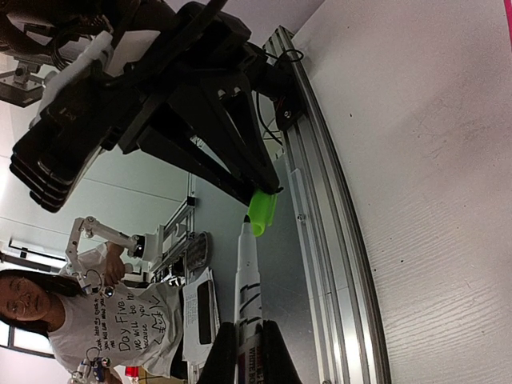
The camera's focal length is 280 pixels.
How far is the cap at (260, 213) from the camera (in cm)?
16.2
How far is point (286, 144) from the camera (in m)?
0.50
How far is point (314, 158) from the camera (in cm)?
42.3
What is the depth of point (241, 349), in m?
0.08
